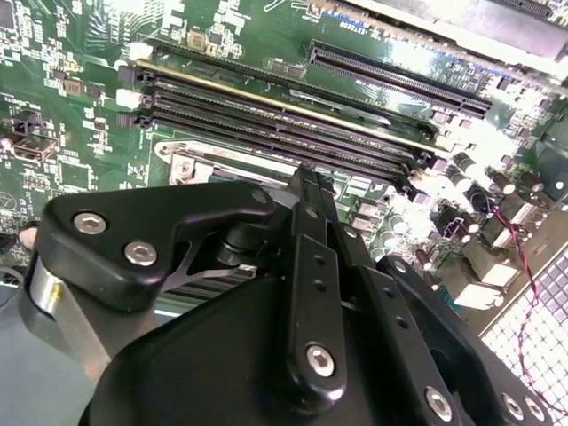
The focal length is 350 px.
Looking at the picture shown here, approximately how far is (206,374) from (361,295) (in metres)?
0.048

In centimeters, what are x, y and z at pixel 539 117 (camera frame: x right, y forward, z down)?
(13.1, 17.8, -4.8)

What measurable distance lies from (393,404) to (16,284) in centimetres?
25.1

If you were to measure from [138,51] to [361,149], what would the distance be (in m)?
0.111

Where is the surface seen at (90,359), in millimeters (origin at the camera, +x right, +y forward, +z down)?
(-36, 66, 28)

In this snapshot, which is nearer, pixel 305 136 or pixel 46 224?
pixel 46 224

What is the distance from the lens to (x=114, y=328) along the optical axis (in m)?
0.066

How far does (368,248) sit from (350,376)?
0.159m

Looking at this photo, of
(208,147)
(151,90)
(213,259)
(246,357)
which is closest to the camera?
(246,357)

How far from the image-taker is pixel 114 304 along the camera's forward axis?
0.069 m

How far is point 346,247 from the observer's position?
0.113 metres

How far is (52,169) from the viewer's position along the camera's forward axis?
189mm

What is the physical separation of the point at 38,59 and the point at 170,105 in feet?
0.202

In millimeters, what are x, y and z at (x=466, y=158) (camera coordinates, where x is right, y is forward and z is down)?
(99, 189, -29)

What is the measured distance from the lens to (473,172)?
187 millimetres

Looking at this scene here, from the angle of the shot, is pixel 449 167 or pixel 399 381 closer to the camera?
pixel 399 381

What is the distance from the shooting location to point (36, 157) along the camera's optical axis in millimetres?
172

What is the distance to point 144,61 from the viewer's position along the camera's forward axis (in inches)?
5.08

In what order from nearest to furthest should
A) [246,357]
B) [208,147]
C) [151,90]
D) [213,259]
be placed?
[246,357]
[213,259]
[151,90]
[208,147]

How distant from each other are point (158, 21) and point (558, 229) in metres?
0.221

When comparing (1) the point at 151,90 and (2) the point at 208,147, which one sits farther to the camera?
(2) the point at 208,147

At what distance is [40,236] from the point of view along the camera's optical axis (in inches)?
2.76

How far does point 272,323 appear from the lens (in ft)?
0.246
